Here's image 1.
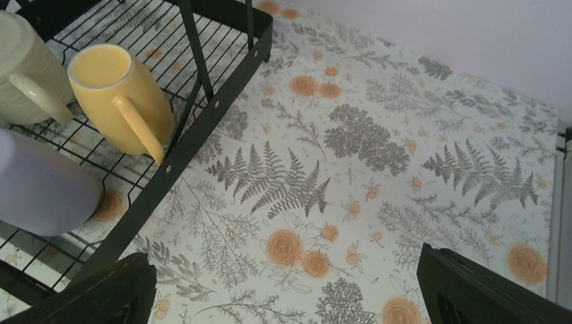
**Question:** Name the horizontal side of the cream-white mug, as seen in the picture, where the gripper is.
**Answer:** right

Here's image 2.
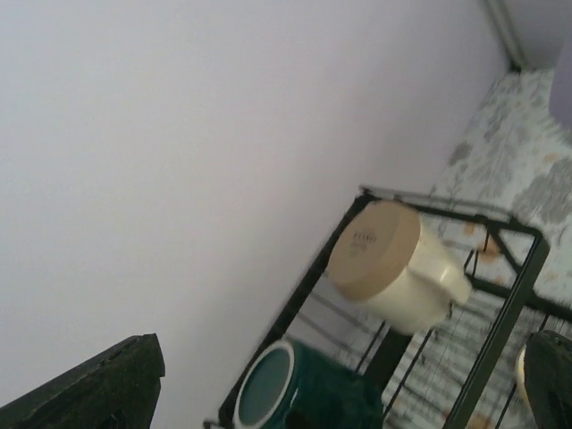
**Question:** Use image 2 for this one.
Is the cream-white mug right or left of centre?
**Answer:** right

